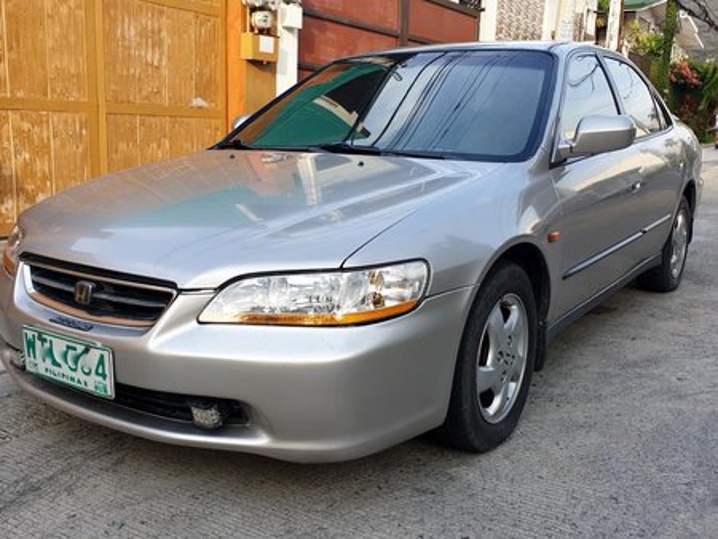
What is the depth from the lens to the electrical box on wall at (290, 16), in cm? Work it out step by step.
Edge pixels: (292, 3), (292, 29)
True size across the line of sight ≈ 26.7 cm
Apparent size = 29 − 3 = 26 px
Focal length ≈ 790 px
Distance = focal length × true size / apparent size = 790 × 26.7 / 26 = 811.3 cm
